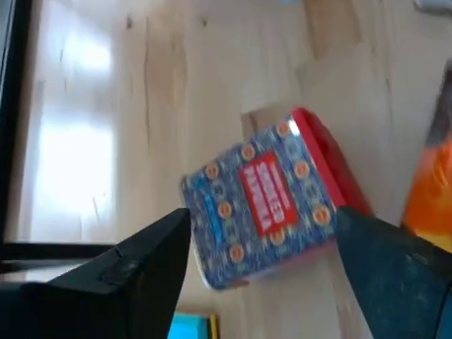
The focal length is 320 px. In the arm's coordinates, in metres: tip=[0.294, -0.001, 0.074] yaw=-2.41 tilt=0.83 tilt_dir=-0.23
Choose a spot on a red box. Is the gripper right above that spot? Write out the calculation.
Red box: pixel (263, 197)
Spot straight below the gripper: (301, 228)
Gap right in the picture ≈ -0.017 m
Gap up in the picture ≈ 0.015 m
Picture right, in the arm's axes = (cos(yaw), sin(yaw)) = (cos(-2.41), sin(-2.41)) = (-0.744, -0.668)
Picture up, in the arm's axes = (-sin(yaw), cos(yaw)) = (0.668, -0.744)
Move = gap right × picture right + gap up × picture up = -0.017 × (-0.744, -0.668) + 0.015 × (0.668, -0.744) = (0.023, 0.000) m
Target = tip + move = (0.294, -0.001) + (0.023, 0.000) = (0.317, -0.001) m
Length of the move = √(0.023² + 0.000²) = 0.023 m
Lined up (within 0.02 m)? 0.023 ≥ 0.02, so no
